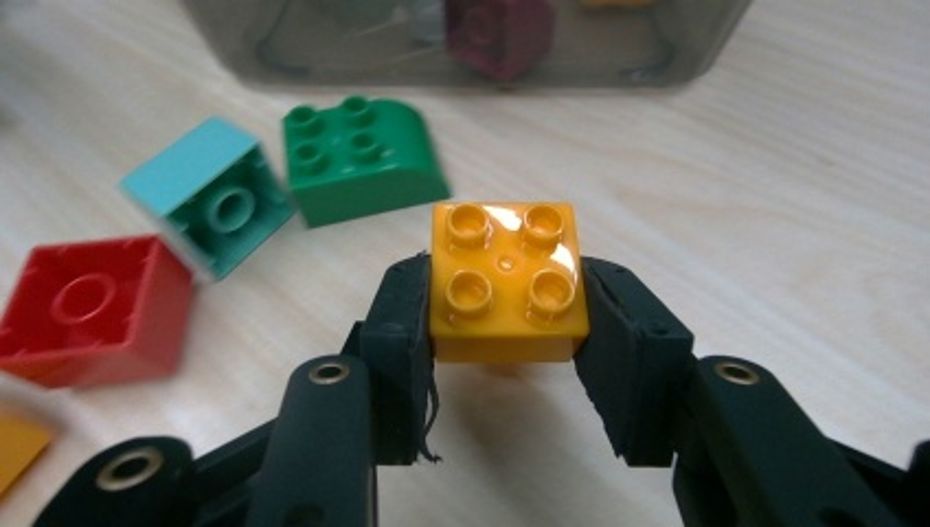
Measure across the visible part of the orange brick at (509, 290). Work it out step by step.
Real size ~ 3.1 cm
Endpoints: (509, 203), (509, 363)
Size in pixels = 363 - 203 = 160 px
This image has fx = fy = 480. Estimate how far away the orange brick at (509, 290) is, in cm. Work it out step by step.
Depth = focal length * real size / size in pixels = 480 * 3.1 / 160 = 9.3 cm
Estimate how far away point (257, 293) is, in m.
0.139
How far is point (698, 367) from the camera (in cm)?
6.7
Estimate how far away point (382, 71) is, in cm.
17.6
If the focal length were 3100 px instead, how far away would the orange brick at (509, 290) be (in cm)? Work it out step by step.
Depth = focal length * real size / size in pixels = 3100 * 3.1 / 160 = 60.1 cm
